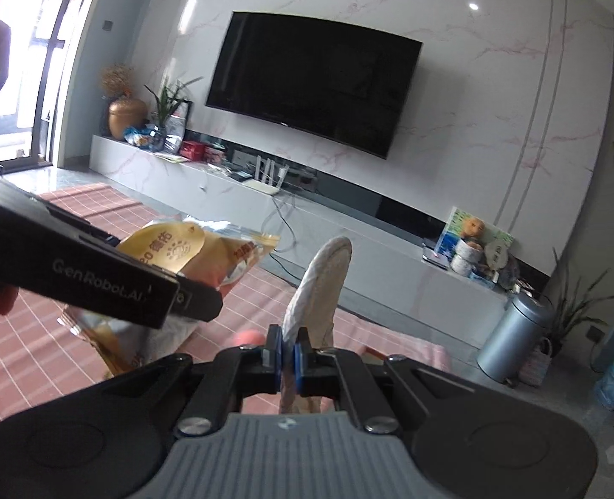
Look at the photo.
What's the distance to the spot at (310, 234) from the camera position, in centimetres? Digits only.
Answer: 164.3
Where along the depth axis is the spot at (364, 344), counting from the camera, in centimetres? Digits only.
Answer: 56.2
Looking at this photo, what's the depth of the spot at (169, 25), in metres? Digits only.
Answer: 1.913
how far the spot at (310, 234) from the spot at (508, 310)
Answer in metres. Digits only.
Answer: 1.060
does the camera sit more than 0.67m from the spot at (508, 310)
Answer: Yes.
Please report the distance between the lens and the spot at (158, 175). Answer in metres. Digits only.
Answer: 1.935
